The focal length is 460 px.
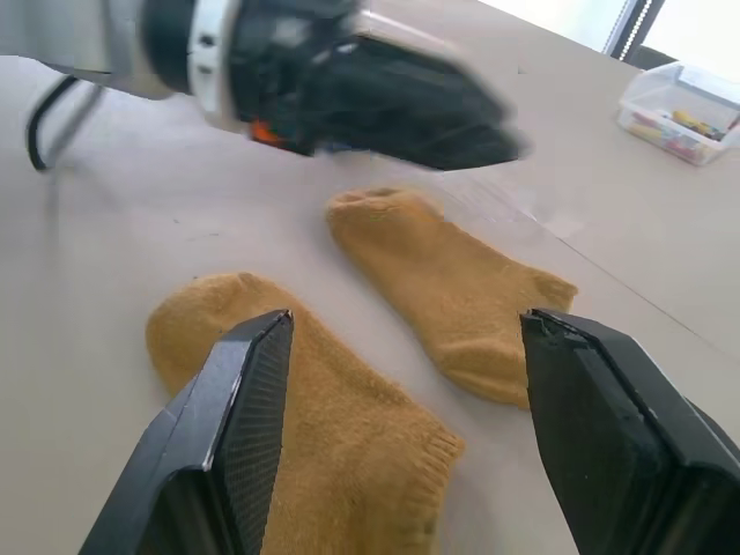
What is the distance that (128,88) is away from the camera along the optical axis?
0.184 metres

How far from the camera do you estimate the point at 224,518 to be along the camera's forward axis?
0.061 metres

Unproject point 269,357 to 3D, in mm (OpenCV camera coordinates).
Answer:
(-17, 15, 84)

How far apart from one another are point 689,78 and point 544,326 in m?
0.529

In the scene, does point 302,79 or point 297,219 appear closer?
point 302,79

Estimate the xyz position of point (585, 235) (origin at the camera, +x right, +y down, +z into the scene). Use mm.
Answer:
(149, -29, 305)

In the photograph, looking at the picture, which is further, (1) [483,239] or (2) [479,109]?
(1) [483,239]

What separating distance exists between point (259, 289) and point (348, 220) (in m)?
0.068

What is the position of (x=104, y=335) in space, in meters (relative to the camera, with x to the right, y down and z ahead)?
(-0.114, 0.026, 0.199)

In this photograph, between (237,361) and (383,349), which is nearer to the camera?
(237,361)

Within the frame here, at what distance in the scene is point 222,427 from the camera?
63mm

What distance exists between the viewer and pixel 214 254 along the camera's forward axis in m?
0.243

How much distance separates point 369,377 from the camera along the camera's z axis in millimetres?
190

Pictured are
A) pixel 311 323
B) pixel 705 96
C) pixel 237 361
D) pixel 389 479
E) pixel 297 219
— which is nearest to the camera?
pixel 237 361

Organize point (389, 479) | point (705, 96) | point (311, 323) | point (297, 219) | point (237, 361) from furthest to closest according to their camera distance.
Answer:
1. point (705, 96)
2. point (297, 219)
3. point (311, 323)
4. point (389, 479)
5. point (237, 361)

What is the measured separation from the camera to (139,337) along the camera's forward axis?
20.1cm

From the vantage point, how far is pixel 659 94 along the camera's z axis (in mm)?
462

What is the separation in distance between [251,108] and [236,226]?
0.101m

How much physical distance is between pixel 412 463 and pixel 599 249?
0.689 ft

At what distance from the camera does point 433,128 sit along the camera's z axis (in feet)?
0.559

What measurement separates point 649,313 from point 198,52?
263 mm

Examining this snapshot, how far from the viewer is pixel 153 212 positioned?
25.9 cm

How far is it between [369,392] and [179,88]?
0.145 meters
